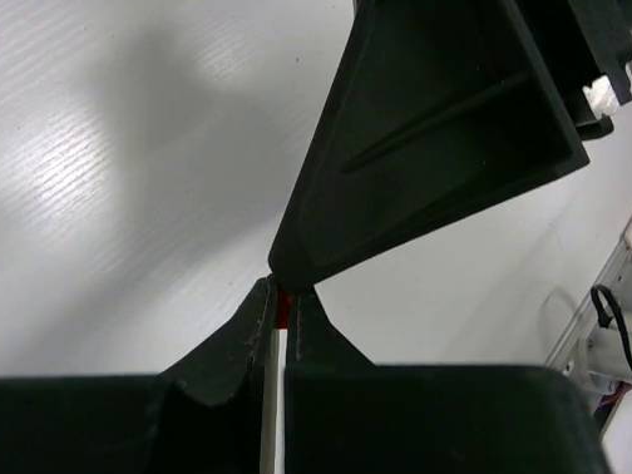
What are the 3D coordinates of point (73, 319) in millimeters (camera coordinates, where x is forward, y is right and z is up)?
(237, -118, -40)

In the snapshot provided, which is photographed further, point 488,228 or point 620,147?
point 620,147

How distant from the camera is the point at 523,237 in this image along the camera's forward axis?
427 millimetres

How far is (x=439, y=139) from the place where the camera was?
0.399 feet

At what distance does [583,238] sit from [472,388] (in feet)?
1.679

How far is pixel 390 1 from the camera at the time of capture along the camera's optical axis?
11.7cm

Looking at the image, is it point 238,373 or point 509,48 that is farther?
point 509,48

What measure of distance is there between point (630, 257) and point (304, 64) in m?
0.427

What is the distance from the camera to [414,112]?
0.122 meters

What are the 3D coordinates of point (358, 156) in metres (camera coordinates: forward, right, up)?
(0.125, 0.011, 0.021)

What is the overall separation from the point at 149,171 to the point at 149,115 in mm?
29

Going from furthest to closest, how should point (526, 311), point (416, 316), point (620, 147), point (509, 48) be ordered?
1. point (620, 147)
2. point (526, 311)
3. point (416, 316)
4. point (509, 48)

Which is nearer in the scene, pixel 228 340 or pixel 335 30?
pixel 228 340

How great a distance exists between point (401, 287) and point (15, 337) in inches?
9.36

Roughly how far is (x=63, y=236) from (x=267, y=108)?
5.24 inches

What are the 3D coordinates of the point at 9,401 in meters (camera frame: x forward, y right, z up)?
(0.033, -0.021, -0.011)

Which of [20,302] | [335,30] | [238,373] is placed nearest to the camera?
[238,373]

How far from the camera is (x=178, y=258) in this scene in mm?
265

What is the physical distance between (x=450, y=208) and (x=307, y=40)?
0.721 feet

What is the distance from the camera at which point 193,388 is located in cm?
7.1

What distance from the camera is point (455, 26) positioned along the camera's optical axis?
0.118 m

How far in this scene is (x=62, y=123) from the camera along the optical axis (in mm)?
232

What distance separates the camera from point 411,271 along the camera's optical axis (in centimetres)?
35.7
